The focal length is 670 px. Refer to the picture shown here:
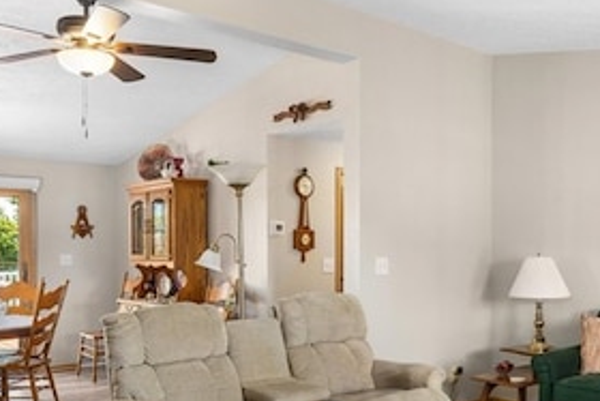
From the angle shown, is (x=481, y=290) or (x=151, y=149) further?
(x=151, y=149)

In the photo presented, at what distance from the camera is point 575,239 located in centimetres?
485

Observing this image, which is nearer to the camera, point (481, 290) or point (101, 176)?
point (481, 290)

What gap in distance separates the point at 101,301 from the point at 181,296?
75.0 inches

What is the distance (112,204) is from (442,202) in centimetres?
438

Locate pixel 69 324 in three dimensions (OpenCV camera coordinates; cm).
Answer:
(-251, 139, 754)

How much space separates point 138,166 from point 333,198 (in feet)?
7.54

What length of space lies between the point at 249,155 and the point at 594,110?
2848mm

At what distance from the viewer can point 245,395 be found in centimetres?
358

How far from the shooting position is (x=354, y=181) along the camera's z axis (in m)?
4.66

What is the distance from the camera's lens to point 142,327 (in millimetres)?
3434

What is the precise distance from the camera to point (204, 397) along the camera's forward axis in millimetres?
3398

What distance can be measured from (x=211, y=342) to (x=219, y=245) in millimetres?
2735

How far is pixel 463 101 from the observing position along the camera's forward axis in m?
5.24

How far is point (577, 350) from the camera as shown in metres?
4.25

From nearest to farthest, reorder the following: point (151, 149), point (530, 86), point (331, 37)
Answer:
point (331, 37) < point (530, 86) < point (151, 149)

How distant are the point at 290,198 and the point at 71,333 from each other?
3.29 m

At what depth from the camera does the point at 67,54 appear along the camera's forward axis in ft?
11.7

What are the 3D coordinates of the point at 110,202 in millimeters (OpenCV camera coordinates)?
(-2158, 53, 7993)

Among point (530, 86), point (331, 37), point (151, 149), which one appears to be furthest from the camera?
point (151, 149)

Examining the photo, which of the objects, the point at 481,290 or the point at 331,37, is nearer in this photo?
the point at 331,37

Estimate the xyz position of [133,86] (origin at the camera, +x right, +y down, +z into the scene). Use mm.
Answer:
(-1375, -933, 5917)

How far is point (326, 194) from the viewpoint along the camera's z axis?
6.08 meters
